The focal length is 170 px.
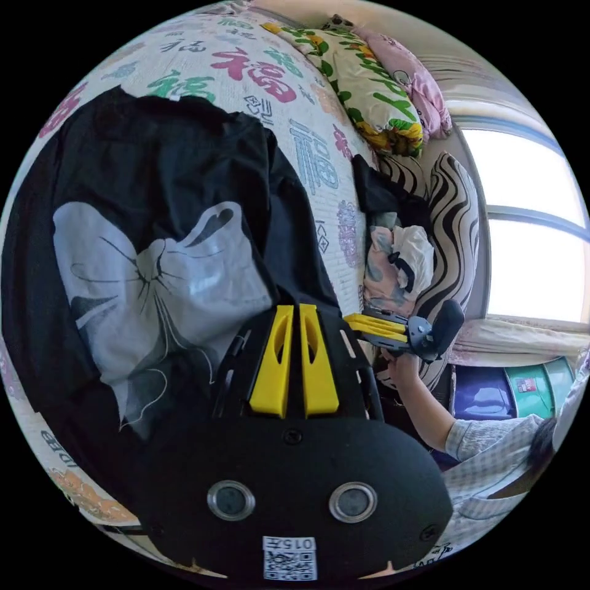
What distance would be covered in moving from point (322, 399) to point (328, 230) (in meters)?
0.322

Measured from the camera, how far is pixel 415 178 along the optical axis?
57.4 centimetres

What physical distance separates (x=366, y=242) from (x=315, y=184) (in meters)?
0.252

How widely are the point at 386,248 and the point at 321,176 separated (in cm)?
27.6

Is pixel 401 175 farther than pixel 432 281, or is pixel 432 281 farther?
pixel 401 175

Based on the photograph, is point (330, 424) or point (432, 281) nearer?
point (330, 424)

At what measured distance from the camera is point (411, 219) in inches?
18.95

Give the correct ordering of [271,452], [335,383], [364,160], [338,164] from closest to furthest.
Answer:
[271,452], [335,383], [338,164], [364,160]

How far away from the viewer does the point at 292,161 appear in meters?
0.239

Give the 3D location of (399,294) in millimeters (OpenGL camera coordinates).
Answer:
(301, 18, -454)

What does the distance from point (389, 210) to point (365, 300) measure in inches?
11.76

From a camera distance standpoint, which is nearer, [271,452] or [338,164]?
[271,452]

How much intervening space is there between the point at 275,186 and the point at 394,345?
28.0cm

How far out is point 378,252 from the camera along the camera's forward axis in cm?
45.3

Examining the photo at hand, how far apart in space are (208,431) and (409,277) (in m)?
0.514

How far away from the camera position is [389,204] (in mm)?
455

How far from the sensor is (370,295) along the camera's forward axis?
1.556 feet

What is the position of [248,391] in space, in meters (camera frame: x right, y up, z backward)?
(-0.020, -0.038, -0.065)

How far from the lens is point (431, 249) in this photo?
0.421m

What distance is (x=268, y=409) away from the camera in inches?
2.35

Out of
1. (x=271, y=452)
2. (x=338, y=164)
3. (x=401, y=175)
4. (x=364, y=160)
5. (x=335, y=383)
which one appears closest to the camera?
(x=271, y=452)

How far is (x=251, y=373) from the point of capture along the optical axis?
0.073 m

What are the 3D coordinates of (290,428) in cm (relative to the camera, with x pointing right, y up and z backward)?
(-0.2, -4.2, -4.8)
